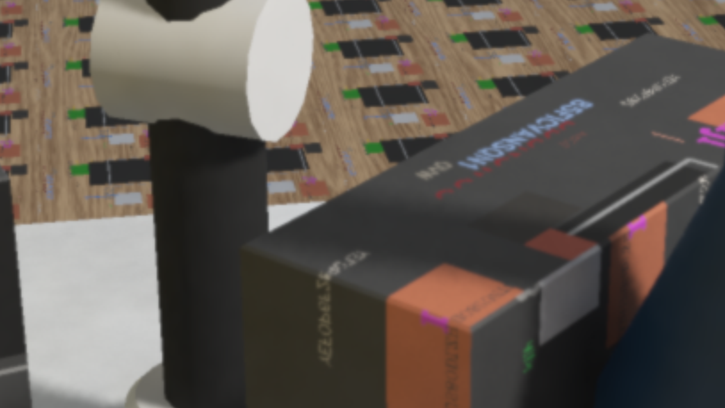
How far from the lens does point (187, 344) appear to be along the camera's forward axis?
659 mm

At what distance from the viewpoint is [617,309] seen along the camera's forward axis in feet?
1.335

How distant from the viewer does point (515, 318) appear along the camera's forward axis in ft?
1.227

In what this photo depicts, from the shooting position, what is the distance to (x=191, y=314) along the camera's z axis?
653mm

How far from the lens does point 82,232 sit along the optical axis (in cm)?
88.8

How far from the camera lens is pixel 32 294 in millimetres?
831

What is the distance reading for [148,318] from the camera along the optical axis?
0.811 metres

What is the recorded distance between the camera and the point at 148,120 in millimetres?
631

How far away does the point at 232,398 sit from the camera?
66.8cm
